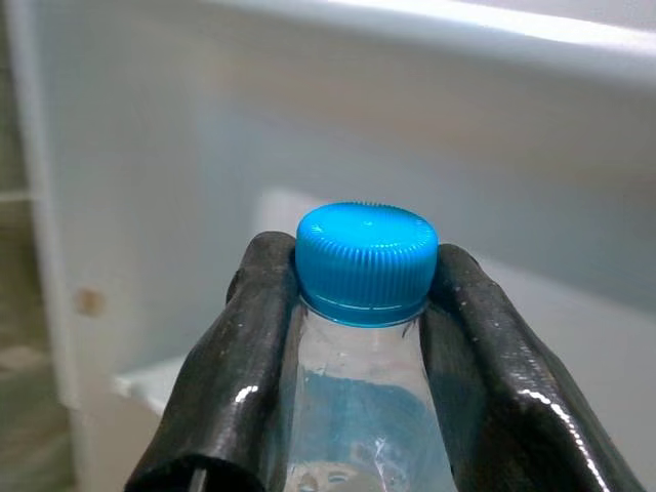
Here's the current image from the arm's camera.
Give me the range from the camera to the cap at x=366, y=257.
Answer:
About 2.9 in
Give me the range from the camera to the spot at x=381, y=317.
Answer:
About 3.1 in
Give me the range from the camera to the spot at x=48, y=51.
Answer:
About 6.4 in
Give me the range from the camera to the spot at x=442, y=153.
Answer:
About 6.6 in
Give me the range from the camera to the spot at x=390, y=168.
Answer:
About 7.1 in
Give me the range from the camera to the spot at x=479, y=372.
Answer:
About 2.4 in
